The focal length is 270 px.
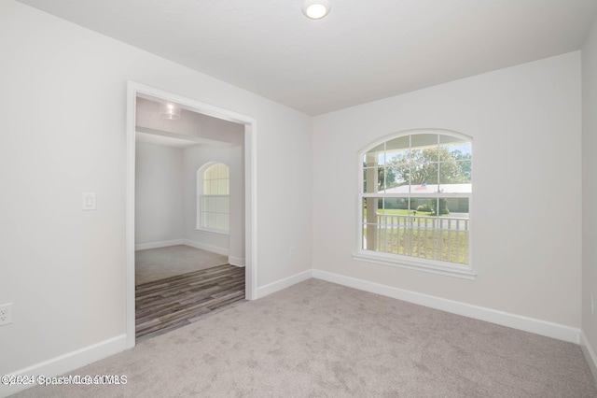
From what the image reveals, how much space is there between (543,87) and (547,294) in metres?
1.85

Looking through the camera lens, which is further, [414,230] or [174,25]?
[414,230]

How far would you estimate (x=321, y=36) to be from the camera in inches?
80.7

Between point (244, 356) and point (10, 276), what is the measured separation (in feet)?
5.36

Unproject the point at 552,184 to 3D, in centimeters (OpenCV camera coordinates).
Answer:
(225, -13, 236)

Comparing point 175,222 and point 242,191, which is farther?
point 175,222

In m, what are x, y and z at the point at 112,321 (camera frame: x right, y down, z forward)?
(-1.48, 0.97, 2.12)

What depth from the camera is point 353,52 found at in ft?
7.46

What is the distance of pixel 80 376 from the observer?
1.85 metres

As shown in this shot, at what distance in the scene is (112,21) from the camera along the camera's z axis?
189cm

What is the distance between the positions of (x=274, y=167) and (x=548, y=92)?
283cm

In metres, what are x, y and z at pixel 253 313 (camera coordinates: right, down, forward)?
(-0.48, 1.21, 2.83)

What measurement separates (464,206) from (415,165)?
2.31 feet

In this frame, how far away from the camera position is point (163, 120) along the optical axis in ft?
12.4

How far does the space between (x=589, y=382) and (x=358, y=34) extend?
9.42 ft

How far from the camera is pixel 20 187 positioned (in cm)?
174

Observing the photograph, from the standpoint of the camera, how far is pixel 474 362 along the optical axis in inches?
77.7

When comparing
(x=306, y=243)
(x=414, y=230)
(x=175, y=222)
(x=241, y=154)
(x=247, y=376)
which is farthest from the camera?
(x=175, y=222)

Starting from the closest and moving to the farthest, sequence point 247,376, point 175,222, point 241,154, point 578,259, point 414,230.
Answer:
point 247,376 < point 578,259 < point 414,230 < point 241,154 < point 175,222

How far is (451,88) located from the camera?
2.88 meters

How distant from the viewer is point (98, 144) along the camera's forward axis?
205 centimetres

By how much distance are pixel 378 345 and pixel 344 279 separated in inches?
60.2

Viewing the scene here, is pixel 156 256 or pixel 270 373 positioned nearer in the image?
pixel 270 373
